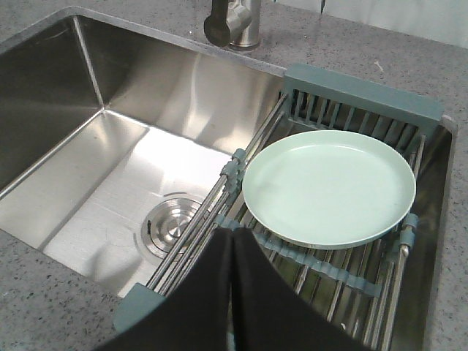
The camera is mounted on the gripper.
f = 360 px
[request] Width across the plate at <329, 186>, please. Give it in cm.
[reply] ~18 centimeters.
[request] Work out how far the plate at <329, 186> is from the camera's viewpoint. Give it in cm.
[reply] ~42 centimeters.
